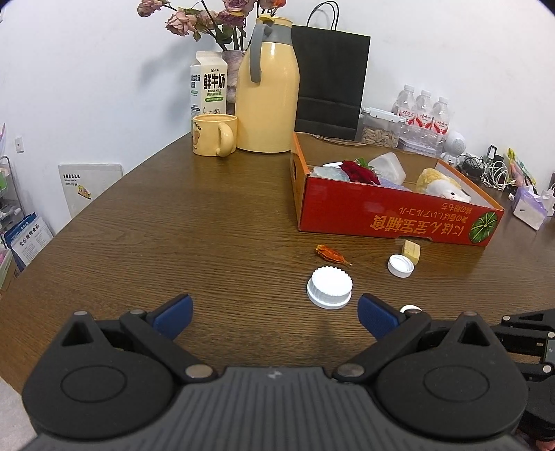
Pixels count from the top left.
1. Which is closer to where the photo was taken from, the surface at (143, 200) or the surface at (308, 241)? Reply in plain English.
The surface at (308, 241), it seems.
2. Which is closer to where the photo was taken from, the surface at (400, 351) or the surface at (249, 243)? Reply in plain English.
The surface at (400, 351), it seems.
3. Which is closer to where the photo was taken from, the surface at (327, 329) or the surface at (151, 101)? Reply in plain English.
The surface at (327, 329), it seems.
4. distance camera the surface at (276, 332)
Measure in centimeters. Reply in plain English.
Roughly 19.2 cm from the viewpoint.
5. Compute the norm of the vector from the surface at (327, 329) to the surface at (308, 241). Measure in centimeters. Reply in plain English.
Just about 11.7 cm.
